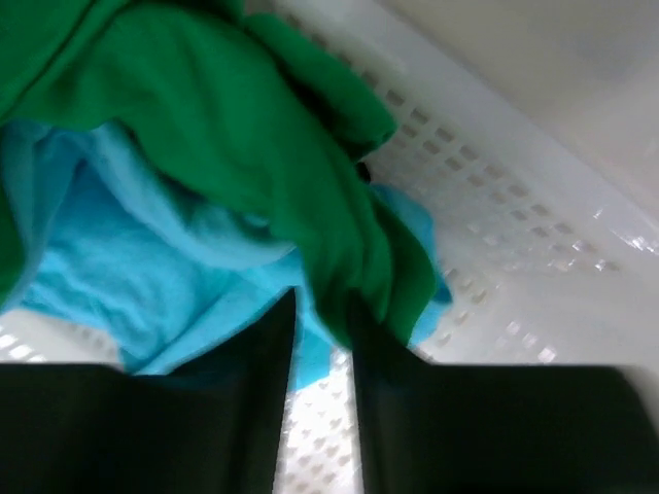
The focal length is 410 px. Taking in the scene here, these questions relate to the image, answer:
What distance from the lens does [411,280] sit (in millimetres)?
140

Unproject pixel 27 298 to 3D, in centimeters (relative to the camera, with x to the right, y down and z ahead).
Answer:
(-17.1, 3.0, 22.0)

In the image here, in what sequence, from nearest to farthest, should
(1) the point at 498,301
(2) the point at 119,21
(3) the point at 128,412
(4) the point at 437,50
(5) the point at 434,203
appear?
(3) the point at 128,412 → (2) the point at 119,21 → (4) the point at 437,50 → (5) the point at 434,203 → (1) the point at 498,301

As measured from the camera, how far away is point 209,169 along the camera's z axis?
12.9 centimetres

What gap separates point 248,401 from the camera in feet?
0.217

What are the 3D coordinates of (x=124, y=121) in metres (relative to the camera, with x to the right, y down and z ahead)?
(-0.073, -0.042, 0.137)

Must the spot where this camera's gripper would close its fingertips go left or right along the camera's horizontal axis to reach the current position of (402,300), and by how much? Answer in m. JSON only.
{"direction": "right", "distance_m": 0.028}

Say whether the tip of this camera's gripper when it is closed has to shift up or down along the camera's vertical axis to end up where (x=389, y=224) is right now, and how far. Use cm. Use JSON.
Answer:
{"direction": "up", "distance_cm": 2.6}

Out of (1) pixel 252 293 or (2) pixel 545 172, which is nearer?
(2) pixel 545 172

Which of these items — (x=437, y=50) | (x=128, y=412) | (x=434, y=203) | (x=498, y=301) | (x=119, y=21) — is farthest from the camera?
(x=498, y=301)

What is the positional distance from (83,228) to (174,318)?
0.065 m

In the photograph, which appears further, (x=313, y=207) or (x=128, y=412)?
(x=313, y=207)

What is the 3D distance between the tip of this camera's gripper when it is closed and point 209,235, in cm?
5.1

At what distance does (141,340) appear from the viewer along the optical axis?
21.5 cm

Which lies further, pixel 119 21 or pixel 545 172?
pixel 545 172

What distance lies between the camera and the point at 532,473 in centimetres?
2.9

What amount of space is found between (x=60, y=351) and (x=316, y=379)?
0.506ft

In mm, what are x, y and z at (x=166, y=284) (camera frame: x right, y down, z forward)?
(-90, 21, 211)

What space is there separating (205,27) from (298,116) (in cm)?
3.2

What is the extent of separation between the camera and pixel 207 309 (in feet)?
0.708

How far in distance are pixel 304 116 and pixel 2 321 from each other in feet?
0.745

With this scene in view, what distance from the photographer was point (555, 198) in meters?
0.127

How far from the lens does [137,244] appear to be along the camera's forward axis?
0.208 metres

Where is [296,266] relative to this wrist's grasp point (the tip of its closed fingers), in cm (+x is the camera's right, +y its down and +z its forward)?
(-1.5, -0.9, 4.5)

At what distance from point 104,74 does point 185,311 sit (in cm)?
13.9

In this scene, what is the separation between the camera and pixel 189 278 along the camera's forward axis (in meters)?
0.212

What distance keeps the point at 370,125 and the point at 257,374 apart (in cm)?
8.2
